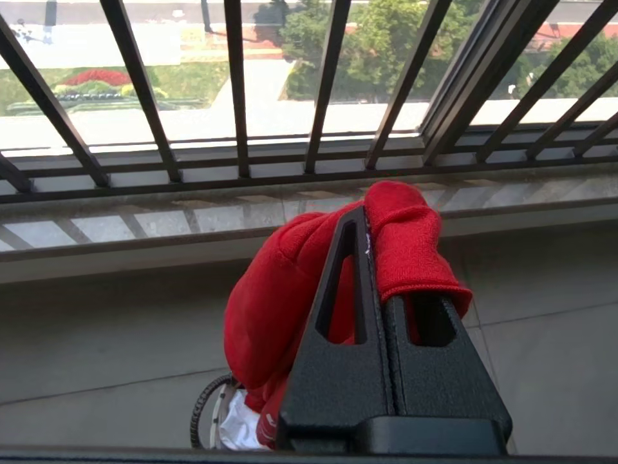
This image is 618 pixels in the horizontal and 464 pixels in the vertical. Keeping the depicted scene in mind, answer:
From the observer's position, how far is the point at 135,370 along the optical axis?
1.050m

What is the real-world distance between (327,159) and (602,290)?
0.967m

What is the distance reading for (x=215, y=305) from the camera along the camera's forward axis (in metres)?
1.115

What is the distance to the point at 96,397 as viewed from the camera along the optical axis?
1.026 m

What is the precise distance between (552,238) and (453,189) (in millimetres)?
518

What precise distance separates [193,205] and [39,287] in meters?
0.492

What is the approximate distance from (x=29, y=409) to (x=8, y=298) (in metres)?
0.276

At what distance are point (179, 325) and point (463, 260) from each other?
2.675ft

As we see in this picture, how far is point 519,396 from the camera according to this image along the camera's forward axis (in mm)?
1082

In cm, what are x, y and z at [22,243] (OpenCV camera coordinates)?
(-57.2, 2.4, 86.5)

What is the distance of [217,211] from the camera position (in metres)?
0.929

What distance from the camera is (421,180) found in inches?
38.90

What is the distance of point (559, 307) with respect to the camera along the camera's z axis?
119.2 centimetres

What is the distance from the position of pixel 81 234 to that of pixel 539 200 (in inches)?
41.69

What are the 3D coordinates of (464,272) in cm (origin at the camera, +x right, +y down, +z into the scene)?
(45.8, 12.0, 119.8)

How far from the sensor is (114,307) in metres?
1.092

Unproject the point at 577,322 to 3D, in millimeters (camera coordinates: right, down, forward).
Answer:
(796, 269, 1178)

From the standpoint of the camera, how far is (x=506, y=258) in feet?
4.035
